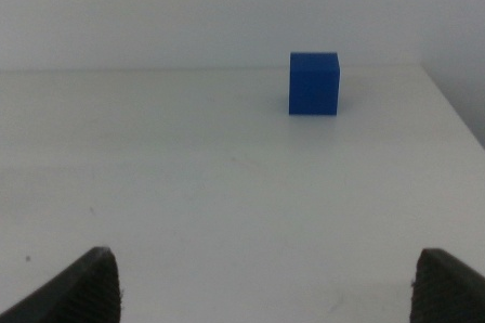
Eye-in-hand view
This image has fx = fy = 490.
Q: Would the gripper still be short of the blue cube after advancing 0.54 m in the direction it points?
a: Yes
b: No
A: b: No
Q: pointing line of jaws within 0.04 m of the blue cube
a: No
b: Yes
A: a: No
